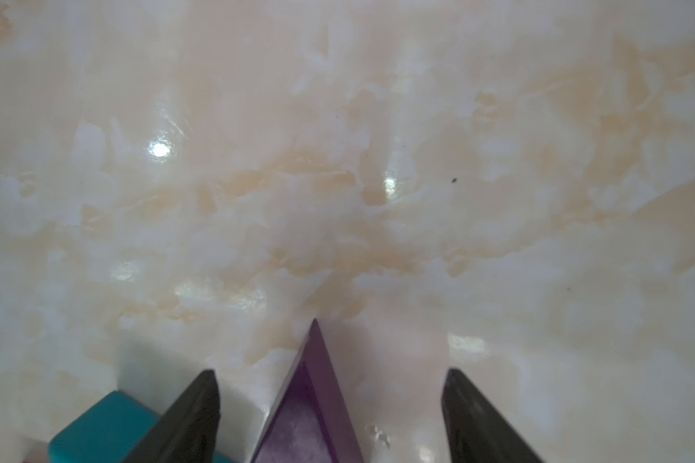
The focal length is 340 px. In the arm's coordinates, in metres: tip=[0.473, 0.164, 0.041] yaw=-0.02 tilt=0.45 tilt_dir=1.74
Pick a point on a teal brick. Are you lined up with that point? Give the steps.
Teal brick: pixel (88, 449)
Where the gripper would land: (337, 360)
Offset right in the picture ~ -0.079 m
Offset up in the picture ~ -0.025 m
Picture right, in the arm's axes = (cos(yaw), sin(yaw)) = (cos(-0.02), sin(-0.02)) = (1.000, -0.020)
Picture up, in the arm's axes = (-sin(yaw), cos(yaw)) = (0.020, 1.000)
Move = offset right * picture right + offset up * picture up = -0.079 * (1.000, -0.020) + (-0.025) * (0.020, 1.000) = (-0.080, -0.023) m
Goal = tip + move = (0.473, 0.164) + (-0.080, -0.023) = (0.393, 0.141) m
Distance to move = sqrt((-0.080)**2 + (-0.023)**2) = 0.083 m
Lined up (within 0.02 m)? 0.083 >= 0.02, so no
